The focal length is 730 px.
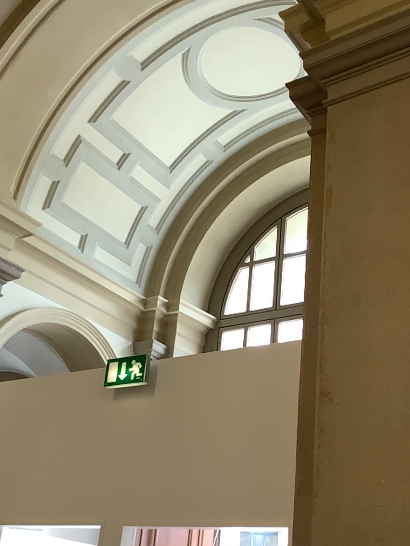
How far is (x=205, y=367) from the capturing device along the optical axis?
4.78 metres

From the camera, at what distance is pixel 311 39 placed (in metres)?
3.92

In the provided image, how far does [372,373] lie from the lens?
9.74ft

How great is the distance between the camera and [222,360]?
4.72 m

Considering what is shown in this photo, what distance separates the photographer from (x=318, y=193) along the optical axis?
139 inches

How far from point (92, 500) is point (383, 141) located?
300 cm

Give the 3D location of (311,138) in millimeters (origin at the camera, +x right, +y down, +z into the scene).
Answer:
(536, -676, 3703)

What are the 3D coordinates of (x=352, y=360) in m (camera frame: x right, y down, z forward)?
(0.63, 0.37, 3.06)

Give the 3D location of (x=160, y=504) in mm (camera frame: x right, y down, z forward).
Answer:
(-279, 1453, 4511)

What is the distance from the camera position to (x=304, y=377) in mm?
3170

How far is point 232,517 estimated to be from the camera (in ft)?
13.7

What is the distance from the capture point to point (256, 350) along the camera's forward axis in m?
4.58

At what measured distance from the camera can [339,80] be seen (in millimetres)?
3702
